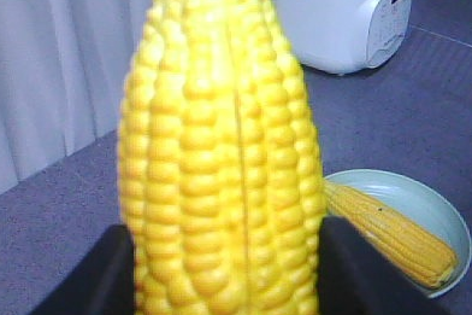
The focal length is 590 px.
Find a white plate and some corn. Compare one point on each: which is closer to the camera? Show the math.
White plate: pixel (402, 192), depth ≈ 72.6 cm
Corn: pixel (220, 182), depth ≈ 10.6 cm
Compare the depths: 10.6 < 72.6
Closer: corn
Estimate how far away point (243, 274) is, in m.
0.099
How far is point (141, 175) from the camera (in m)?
0.110
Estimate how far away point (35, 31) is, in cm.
69.1
